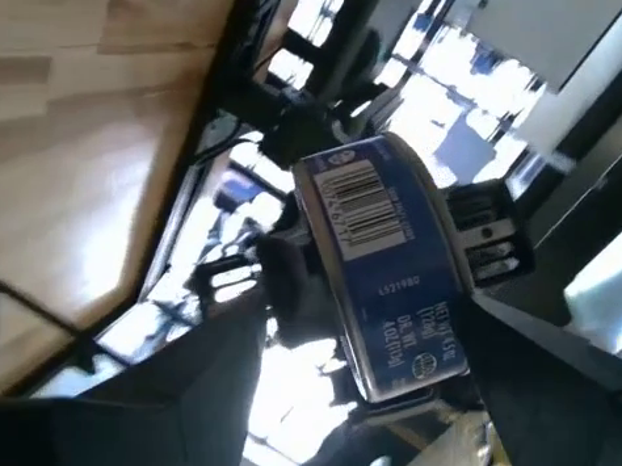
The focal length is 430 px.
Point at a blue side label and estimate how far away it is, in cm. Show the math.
Location: (403, 286)
Edge pixels: (358, 143), (424, 380)
Apparent size = sqrt((424 - 358)^2 + (380 - 143)^2) = 246 px
Actual size: about 6.5 cm
Distance = focal length * actual size / apparent size = 430 * 6.5 / 246 = 11.4 cm
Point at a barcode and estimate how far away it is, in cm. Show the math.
Location: (356, 198)
Edge pixels: (329, 219), (388, 198)
Apparent size = sqrt((388 - 329)^2 + (219 - 198)^2) = 63 px
Actual size: about 1.6 cm
Distance = focal length * actual size / apparent size = 430 * 1.6 / 63 = 10.9 cm
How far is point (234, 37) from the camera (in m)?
0.47
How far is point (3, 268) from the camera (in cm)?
35.7
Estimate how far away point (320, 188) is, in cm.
11.2
